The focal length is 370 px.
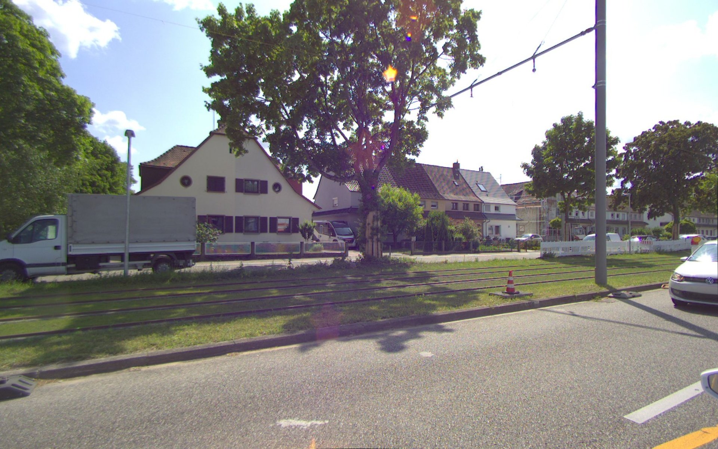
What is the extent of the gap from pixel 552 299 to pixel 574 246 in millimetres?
20035

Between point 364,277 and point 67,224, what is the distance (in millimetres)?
9578

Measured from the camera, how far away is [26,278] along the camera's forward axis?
10.6m

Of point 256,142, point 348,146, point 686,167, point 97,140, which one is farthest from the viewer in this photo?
point 97,140

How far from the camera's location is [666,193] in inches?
1311

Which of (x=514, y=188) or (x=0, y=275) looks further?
(x=514, y=188)

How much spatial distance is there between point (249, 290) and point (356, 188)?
970cm

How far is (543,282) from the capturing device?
1083 cm

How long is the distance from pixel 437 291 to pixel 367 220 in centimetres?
886

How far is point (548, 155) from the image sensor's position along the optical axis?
25340 mm

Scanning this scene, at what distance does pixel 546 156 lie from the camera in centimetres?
2542

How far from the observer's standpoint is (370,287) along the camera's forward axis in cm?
1021

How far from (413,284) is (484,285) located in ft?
6.51

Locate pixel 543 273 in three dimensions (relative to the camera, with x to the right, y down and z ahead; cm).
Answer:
(680, 165, 1376)

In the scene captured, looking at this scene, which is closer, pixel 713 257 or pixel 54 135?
pixel 713 257

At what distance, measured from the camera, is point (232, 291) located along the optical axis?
9.61 meters

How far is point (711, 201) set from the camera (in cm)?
4182

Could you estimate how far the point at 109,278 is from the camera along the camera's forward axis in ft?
35.5

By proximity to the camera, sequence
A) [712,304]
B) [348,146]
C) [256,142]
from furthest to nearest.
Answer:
[256,142] > [348,146] > [712,304]

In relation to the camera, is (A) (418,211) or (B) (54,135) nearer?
(B) (54,135)

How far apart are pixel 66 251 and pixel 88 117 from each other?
447 cm

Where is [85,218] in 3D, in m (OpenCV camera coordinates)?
(-8.95, -0.26, 11.95)

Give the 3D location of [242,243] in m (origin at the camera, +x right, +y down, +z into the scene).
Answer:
(-8.70, 1.11, 26.78)
